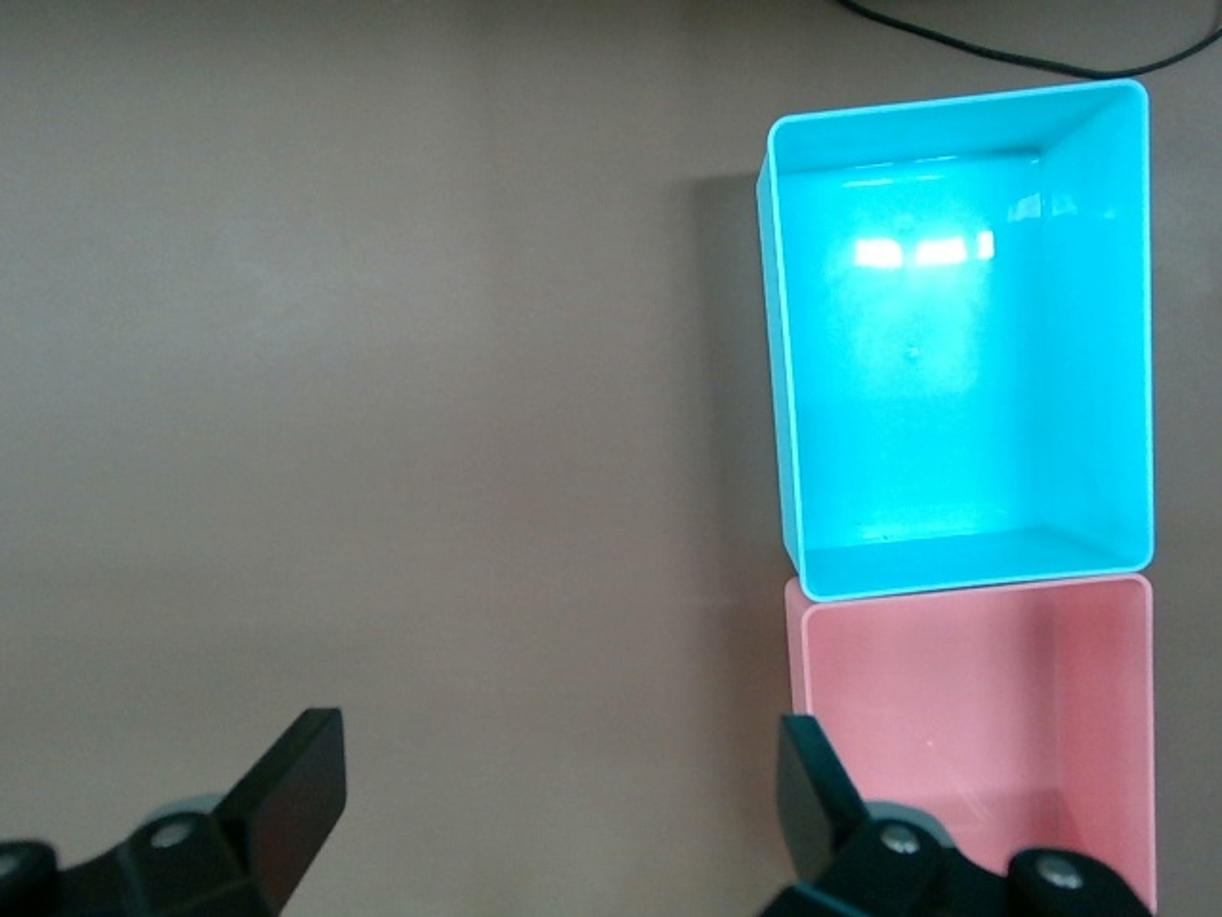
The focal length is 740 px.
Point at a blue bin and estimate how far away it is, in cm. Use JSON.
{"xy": [957, 243], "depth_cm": 57.7}
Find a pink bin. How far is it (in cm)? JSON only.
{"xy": [986, 707], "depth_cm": 61.9}
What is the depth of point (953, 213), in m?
0.57
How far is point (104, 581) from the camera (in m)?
0.62
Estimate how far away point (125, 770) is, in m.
0.64
